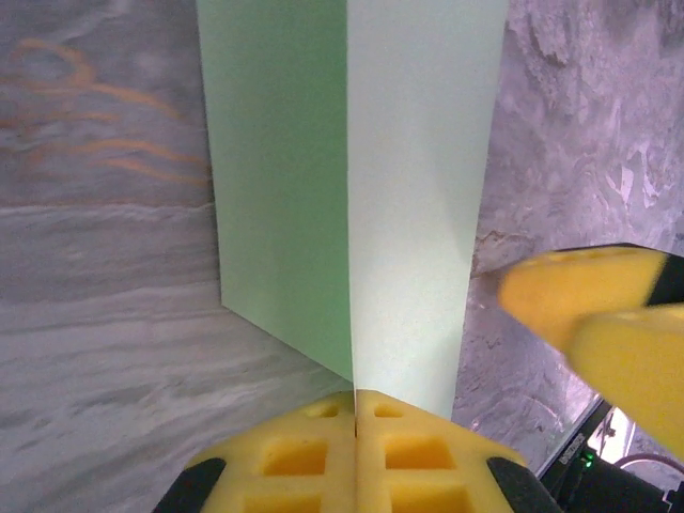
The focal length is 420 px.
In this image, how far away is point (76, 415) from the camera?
0.251 ft

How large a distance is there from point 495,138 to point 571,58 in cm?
6.4

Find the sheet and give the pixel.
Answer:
(416, 192)

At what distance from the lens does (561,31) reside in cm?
16.4

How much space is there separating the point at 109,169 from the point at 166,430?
0.056 metres

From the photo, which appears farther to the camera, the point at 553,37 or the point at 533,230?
the point at 533,230

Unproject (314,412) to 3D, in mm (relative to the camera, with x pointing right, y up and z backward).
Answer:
(-6, -30, -80)

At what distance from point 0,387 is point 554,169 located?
0.677ft

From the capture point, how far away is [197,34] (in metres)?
0.074

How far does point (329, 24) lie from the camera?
0.064m

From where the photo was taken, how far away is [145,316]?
0.081 meters

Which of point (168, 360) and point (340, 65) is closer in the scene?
point (340, 65)

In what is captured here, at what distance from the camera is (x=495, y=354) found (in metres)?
0.200

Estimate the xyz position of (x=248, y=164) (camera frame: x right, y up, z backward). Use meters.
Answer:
(-0.018, 0.017, -0.076)

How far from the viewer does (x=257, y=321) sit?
0.286ft

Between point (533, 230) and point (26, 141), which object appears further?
point (533, 230)

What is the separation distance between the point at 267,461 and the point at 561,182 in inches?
7.52

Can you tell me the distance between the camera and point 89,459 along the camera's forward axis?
0.080 m
